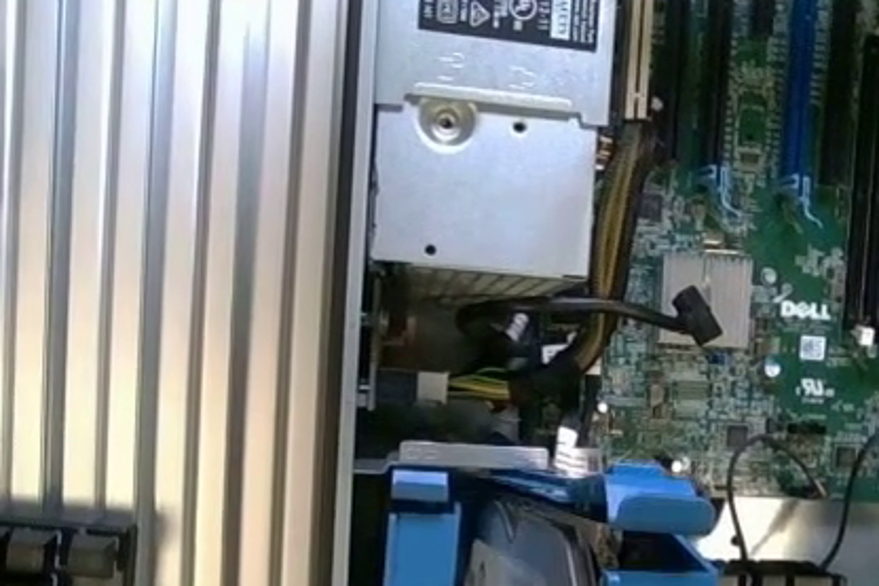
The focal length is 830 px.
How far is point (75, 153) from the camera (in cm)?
37.9
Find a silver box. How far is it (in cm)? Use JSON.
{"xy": [487, 121], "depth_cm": 23.7}
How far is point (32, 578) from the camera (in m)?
0.355
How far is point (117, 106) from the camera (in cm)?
38.0
